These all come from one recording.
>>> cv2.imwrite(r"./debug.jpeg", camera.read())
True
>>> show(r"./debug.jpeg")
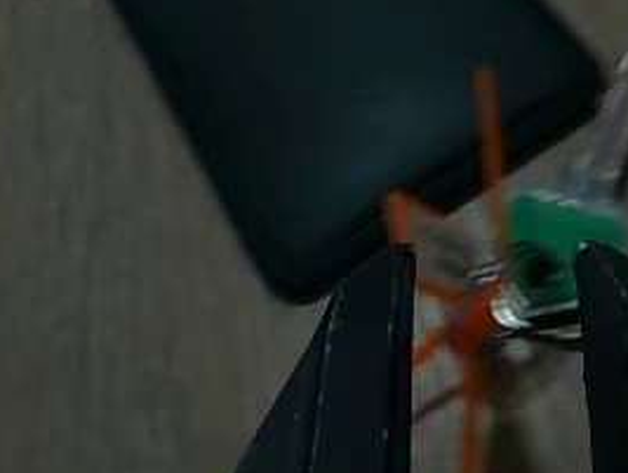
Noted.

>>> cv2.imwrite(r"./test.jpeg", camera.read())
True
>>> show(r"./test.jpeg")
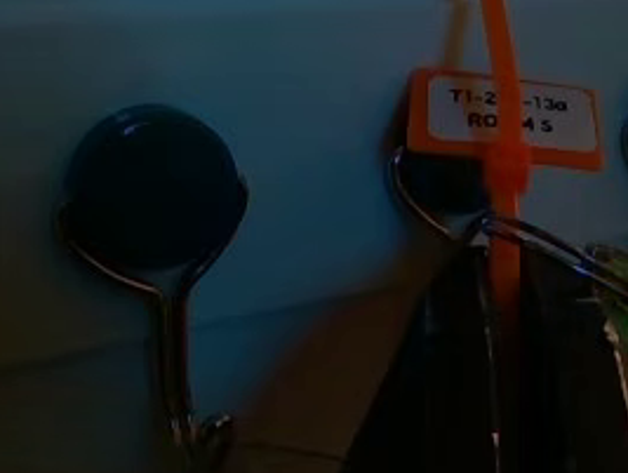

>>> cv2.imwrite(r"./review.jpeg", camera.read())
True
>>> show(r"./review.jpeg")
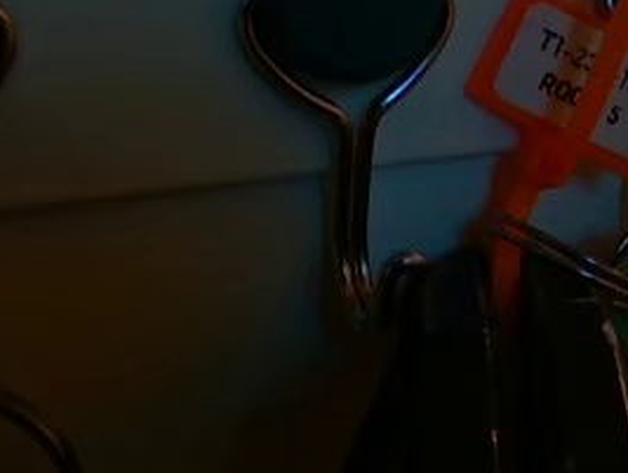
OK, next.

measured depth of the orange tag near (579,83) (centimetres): 11
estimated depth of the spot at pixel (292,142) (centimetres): 10
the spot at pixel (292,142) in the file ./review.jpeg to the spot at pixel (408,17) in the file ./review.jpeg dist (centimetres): 2
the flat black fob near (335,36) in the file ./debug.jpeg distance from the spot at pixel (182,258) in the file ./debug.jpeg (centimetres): 5
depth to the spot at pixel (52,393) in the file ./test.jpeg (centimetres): 12
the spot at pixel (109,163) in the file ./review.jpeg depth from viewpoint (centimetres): 10
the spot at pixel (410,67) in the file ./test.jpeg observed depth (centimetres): 12
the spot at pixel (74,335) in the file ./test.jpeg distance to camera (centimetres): 11
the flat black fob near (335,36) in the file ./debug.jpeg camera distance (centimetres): 17
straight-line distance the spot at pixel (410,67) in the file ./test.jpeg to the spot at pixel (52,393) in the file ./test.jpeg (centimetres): 6
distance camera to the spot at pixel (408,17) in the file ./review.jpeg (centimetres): 10
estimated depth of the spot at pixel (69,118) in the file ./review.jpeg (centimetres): 9
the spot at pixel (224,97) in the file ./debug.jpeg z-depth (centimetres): 17
